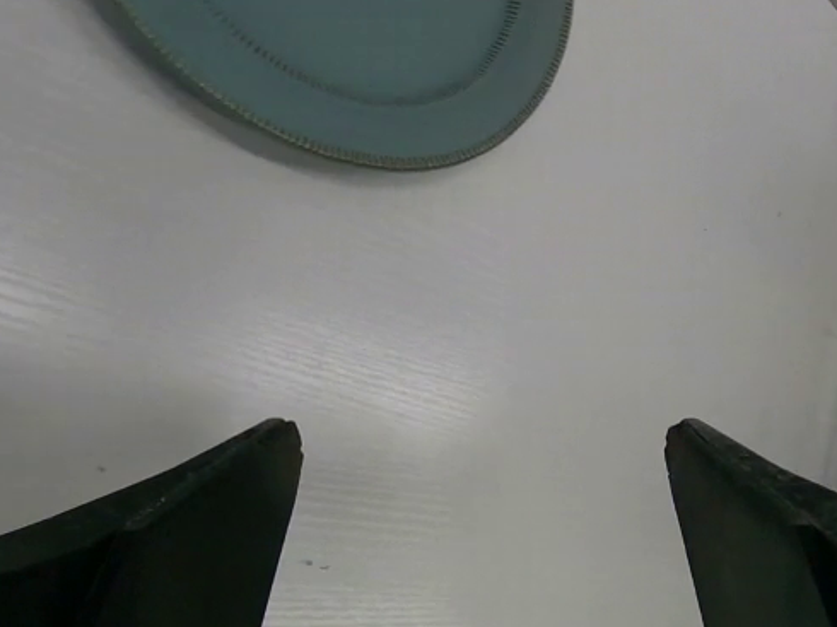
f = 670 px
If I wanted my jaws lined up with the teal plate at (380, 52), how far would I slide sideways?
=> left 4.4cm
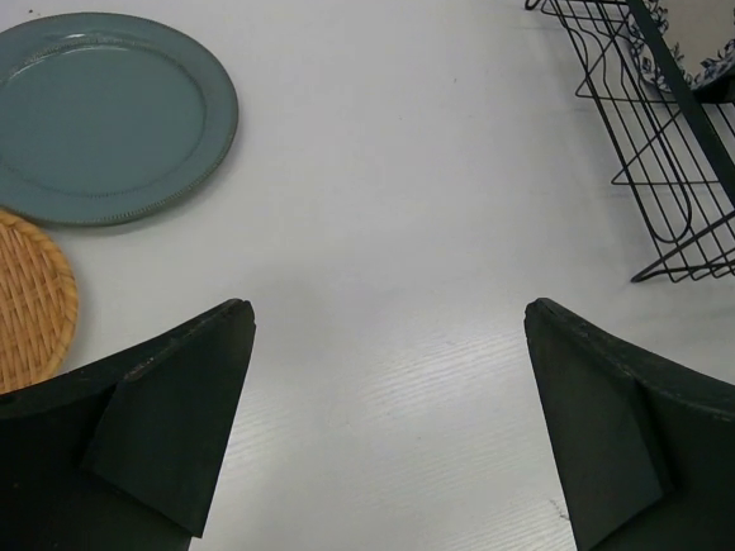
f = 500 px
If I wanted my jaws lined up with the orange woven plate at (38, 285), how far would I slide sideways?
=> left 25.3cm
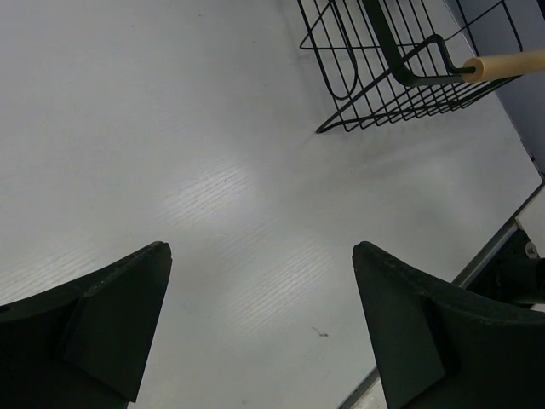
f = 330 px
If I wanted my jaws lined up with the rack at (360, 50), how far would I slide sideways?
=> right 13.0cm
